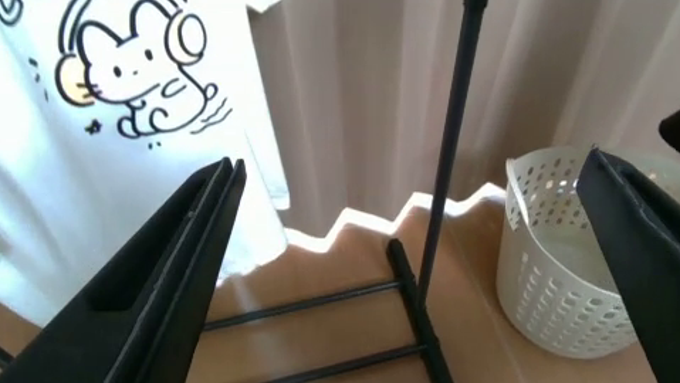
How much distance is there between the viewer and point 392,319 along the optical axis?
1059mm

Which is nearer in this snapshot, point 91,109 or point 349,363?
point 91,109

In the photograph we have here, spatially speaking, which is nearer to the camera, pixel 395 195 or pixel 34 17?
pixel 34 17

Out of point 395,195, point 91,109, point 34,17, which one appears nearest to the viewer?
point 34,17

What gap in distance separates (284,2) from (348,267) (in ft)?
2.207

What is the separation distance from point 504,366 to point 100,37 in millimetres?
939

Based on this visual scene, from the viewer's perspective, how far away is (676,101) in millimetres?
1109

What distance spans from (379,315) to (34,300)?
0.730 meters

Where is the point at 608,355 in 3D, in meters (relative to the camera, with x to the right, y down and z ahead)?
(0.593, 0.363, 0.977)

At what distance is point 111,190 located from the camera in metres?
0.544

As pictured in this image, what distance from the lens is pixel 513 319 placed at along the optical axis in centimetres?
99.4

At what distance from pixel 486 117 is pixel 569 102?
0.215 m

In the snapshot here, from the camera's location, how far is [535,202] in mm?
1050

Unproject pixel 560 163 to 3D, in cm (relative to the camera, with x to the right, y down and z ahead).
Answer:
(48.0, -6.1, 97.6)

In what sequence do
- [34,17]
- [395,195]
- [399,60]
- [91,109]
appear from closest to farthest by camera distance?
[34,17] → [91,109] → [399,60] → [395,195]

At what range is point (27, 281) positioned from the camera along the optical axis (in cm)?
45.4

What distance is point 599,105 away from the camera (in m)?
1.062

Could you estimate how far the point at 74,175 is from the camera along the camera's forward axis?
0.475 m

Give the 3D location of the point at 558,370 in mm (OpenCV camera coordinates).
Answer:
(469, 386, 958)

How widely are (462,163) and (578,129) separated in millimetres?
312

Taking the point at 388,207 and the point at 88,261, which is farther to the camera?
the point at 388,207

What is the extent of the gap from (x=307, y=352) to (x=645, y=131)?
1042mm

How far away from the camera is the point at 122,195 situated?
0.563m
